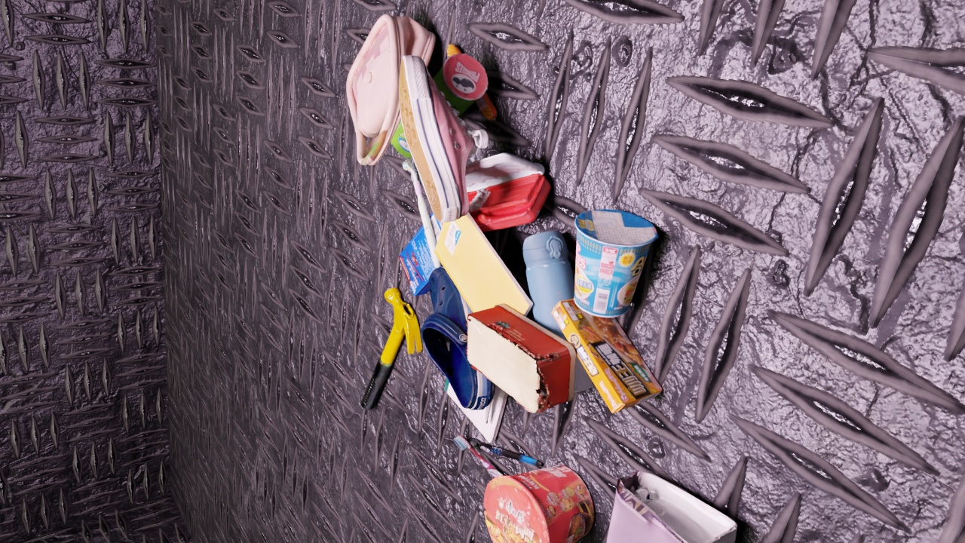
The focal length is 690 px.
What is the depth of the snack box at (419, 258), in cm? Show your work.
Edge pixels: (410, 240), (425, 292)
Physical size across the view ≈ 9.6 cm
Size in the image = √((425 − 410)² + (292 − 240)²) = 54 px
Depth = focal length × physical size ÷ size in the image = 690 × 9.6 ÷ 54 = 122.7 cm
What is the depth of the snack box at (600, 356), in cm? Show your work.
Edge pixels: (569, 299), (635, 405)
Physical size across the view ≈ 15.8 cm
Size in the image = √((635 − 569)² + (405 − 299)²) = 125 px
Depth = focal length × physical size ÷ size in the image = 690 × 15.8 ÷ 125 = 87.2 cm
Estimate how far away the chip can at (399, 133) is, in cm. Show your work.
Edge pixels: (456, 45), (405, 157)
Physical size across the view ≈ 19.2 cm
Size in the image = √((456 − 405)² + (157 − 45)²) = 123 px
Depth = focal length × physical size ÷ size in the image = 690 × 19.2 ÷ 123 = 107.7 cm
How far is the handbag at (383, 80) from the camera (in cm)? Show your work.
Edge pixels: (422, 27), (357, 161)
Physical size across the view ≈ 24.3 cm
Size in the image = √((422 − 357)² + (161 − 27)²) = 149 px
Depth = focal length × physical size ÷ size in the image = 690 × 24.3 ÷ 149 = 112.5 cm
